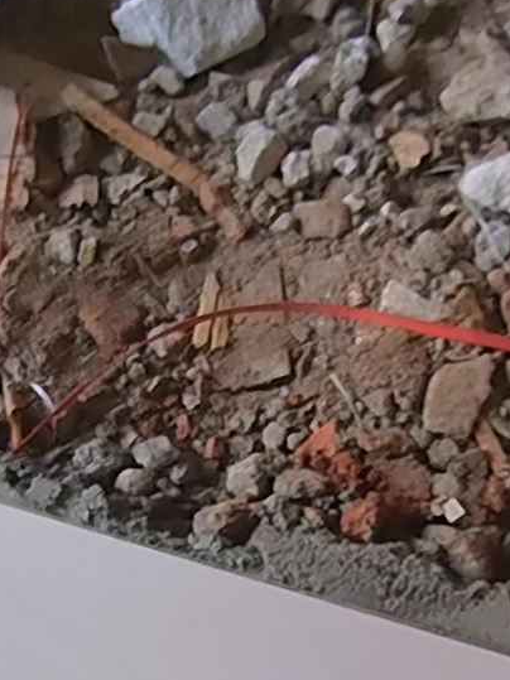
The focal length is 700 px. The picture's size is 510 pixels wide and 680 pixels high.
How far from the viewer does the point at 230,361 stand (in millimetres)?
538

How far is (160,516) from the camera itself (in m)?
0.469

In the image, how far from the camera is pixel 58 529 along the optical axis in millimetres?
426

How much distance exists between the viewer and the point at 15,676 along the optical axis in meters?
0.403

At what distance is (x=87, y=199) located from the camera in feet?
1.912

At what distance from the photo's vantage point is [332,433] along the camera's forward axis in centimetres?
49.5

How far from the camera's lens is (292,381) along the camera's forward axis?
1.702 feet

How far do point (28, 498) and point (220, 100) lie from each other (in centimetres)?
38.4

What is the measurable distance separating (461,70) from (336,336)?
277 mm

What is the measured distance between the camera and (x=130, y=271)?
0.567 m

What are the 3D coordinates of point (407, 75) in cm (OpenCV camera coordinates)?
(13.0, -22.5, 62.7)

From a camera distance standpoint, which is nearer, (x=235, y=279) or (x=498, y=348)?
(x=498, y=348)

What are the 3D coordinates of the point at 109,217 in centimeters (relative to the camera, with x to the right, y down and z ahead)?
(-12.0, -10.0, 59.1)

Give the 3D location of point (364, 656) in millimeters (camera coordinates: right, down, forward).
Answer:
(63, 182, 390)

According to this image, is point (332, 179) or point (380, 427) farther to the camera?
point (332, 179)

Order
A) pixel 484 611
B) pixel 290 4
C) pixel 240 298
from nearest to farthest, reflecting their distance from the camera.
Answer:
pixel 484 611
pixel 240 298
pixel 290 4

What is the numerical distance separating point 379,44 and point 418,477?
395 millimetres

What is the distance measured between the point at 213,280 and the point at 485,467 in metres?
0.251

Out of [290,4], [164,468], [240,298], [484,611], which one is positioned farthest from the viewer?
[290,4]

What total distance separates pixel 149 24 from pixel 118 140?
0.107 metres

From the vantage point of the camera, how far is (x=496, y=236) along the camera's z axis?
541mm

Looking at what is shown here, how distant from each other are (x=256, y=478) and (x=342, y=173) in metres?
0.272

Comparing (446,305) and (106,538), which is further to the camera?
(446,305)
